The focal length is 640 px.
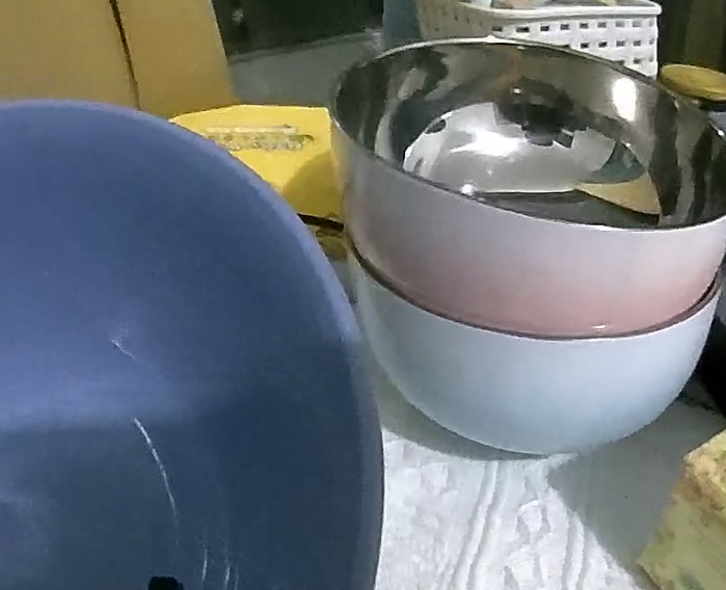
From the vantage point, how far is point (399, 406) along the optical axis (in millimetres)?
225

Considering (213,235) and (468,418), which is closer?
(213,235)

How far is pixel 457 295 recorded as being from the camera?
0.150 metres

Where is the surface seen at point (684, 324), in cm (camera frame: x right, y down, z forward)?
(8.3, 0.3, 15.0)

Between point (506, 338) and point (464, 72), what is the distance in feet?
0.324

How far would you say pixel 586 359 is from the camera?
14.8 centimetres

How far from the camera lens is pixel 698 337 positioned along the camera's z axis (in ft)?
0.524

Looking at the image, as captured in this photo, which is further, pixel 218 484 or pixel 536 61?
pixel 536 61

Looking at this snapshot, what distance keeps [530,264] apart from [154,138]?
0.081 m

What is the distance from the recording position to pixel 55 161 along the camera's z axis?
0.423 ft

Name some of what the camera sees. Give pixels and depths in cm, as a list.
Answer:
- pale blue bowl (535, 383): 15.5 cm
- pink steel-lined bowl (535, 217): 12.9 cm
- white basket (535, 20): 25.1 cm

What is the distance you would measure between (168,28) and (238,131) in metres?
0.066

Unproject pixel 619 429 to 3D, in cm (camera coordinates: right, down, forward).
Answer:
(7.5, 3.4, 17.1)

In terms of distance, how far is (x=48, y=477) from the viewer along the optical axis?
0.148 m

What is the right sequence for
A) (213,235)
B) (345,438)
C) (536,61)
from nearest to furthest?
(345,438), (213,235), (536,61)

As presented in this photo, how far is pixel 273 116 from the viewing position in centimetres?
29.6

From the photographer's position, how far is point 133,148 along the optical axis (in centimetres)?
12.3

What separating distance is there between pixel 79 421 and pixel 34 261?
44 millimetres
